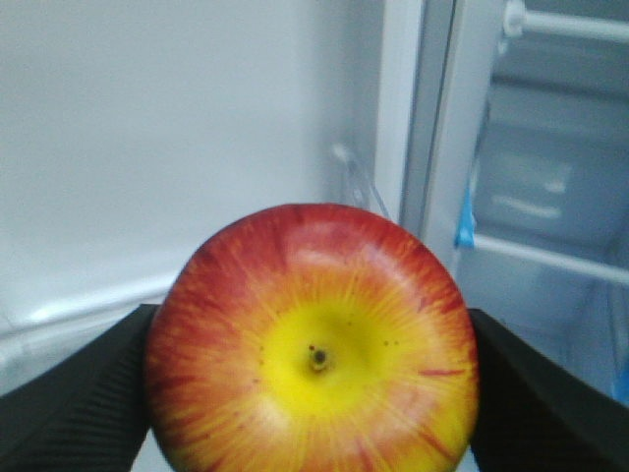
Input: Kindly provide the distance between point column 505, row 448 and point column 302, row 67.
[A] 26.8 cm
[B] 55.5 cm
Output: [A]
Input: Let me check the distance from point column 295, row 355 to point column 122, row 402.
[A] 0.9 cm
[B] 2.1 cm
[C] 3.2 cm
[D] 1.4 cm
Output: [C]
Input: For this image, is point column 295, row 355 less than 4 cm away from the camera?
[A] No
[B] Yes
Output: [A]
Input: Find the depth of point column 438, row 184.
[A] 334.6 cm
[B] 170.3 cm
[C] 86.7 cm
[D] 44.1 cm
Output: [D]
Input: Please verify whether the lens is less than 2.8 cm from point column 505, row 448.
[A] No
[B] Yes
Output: [A]
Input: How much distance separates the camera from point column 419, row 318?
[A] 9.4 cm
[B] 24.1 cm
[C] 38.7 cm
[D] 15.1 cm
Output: [A]
